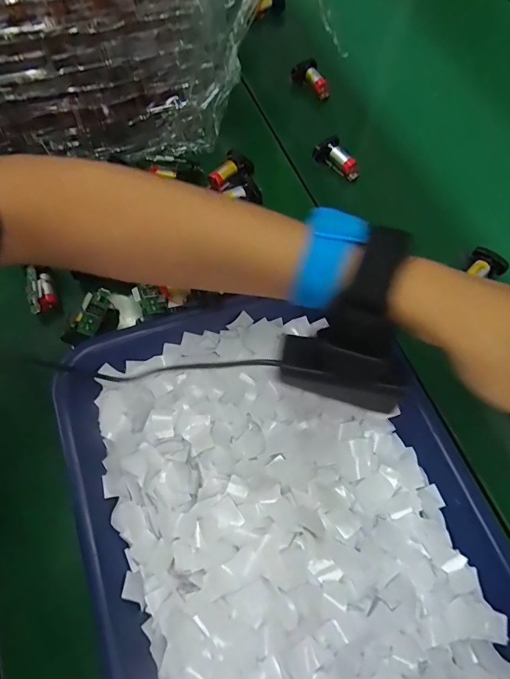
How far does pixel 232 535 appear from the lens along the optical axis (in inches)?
10.67

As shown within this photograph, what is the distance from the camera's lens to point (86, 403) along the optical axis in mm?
305

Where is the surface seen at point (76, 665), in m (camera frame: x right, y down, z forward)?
(-0.129, 0.235, 0.301)

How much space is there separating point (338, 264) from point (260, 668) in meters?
0.23

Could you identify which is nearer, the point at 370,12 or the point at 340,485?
the point at 340,485

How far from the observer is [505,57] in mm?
820

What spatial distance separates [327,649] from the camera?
0.25 meters

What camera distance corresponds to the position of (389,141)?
0.96m

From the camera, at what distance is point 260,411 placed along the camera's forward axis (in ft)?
1.04

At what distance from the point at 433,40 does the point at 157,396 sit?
0.89m

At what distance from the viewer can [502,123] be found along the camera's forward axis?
911 millimetres

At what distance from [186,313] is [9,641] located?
10.33 inches

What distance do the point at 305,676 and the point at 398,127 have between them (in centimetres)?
101.3

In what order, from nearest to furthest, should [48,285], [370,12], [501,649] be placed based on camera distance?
[501,649]
[48,285]
[370,12]

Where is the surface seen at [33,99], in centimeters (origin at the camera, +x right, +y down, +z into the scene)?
(-18.0, -19.5, 33.8)

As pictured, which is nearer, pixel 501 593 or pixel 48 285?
pixel 501 593

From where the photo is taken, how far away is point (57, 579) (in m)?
0.32

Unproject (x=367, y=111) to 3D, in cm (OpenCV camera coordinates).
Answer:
(24.6, -49.8, 90.9)

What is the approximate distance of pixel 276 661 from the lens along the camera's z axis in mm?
241

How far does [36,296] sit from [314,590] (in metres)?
0.30

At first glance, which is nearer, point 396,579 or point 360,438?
point 396,579

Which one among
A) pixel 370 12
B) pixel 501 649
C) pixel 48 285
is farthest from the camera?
pixel 370 12

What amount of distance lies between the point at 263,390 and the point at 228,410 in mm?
31
